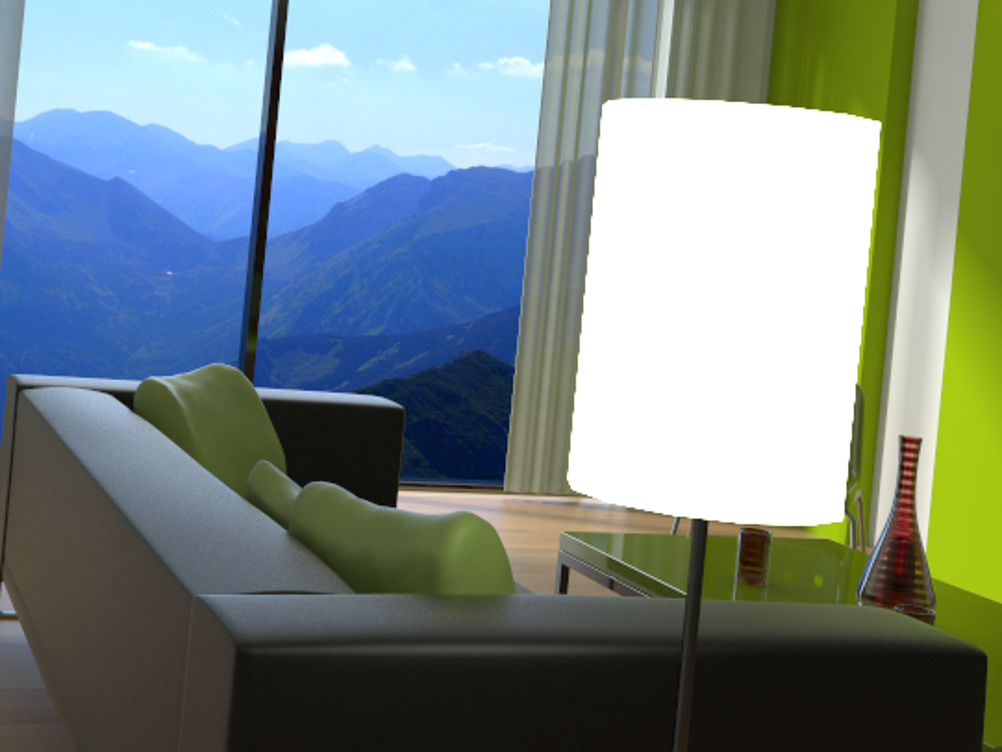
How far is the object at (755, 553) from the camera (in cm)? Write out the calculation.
Edge pixels: (755, 527), (750, 586)
Physical size ≈ 13.8 cm
Size in the image = √((755 − 750)² + (586 − 527)²) = 59 px
Focal length ≈ 1640 px
Distance from the camera = focal length × physical size ÷ size in the image = 1640 × 13.8 ÷ 59 = 383.6 cm
